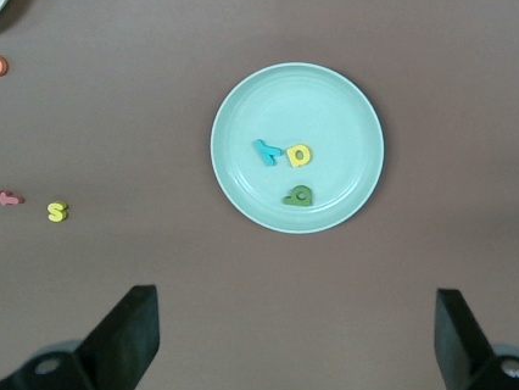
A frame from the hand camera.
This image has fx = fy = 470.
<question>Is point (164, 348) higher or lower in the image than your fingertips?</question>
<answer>Lower.</answer>
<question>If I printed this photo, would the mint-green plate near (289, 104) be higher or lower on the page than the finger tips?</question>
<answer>Higher.</answer>
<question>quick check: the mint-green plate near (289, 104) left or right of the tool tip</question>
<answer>Left.</answer>
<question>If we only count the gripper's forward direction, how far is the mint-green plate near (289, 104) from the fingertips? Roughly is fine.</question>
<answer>40cm.</answer>
